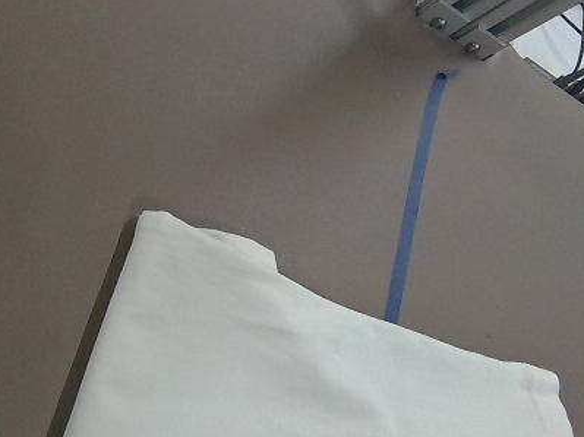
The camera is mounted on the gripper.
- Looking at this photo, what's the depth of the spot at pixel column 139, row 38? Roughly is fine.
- It's roughly 14 inches from the lens.
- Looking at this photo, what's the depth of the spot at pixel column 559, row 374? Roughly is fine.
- It's roughly 18 inches from the lens.
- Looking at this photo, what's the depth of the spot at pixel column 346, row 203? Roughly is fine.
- It's roughly 16 inches from the lens.
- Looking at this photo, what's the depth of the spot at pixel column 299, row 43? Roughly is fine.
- It's roughly 16 inches from the lens.
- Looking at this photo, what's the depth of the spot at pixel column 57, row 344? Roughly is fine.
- It's roughly 11 inches from the lens.
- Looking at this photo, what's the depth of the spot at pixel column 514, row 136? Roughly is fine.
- It's roughly 19 inches from the lens.
